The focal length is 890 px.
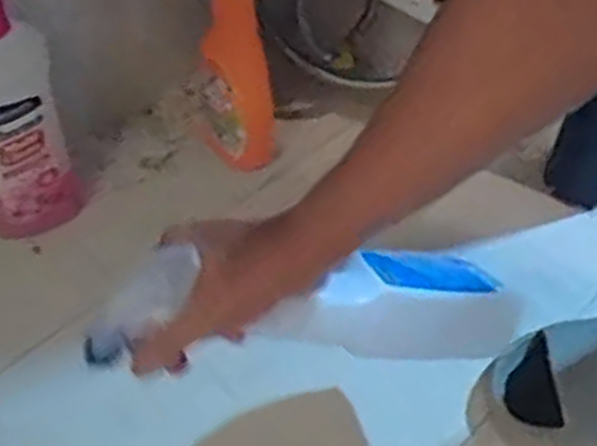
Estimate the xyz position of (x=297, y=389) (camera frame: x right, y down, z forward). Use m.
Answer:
(-0.001, 0.132, 0.717)

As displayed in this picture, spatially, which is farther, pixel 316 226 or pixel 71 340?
pixel 71 340

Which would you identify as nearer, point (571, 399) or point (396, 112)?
point (396, 112)

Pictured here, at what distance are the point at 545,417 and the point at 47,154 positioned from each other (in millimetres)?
458

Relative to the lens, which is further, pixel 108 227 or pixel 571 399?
pixel 108 227

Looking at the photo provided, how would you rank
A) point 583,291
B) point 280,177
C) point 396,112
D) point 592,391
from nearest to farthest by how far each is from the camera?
point 396,112, point 592,391, point 583,291, point 280,177

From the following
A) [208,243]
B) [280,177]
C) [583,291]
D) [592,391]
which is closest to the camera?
[208,243]

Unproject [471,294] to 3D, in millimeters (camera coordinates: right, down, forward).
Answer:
(111, 45, 567)

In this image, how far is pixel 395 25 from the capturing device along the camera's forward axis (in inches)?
35.29

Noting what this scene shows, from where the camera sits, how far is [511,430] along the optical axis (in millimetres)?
685

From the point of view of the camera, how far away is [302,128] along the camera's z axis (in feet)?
2.987

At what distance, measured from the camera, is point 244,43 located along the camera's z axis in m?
0.763

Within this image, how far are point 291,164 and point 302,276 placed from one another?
0.434 meters

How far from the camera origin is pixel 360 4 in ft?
2.858

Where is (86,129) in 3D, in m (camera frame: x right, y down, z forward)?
(-0.194, -0.086, 0.815)

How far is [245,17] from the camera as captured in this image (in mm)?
743

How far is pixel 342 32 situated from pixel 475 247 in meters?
0.249

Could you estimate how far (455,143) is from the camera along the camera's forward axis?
39.5 centimetres

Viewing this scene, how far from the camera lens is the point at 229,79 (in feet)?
2.612

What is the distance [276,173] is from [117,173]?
0.507 ft

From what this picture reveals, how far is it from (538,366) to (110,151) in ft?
1.426

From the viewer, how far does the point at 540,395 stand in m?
0.691

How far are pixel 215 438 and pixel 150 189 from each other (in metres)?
0.274
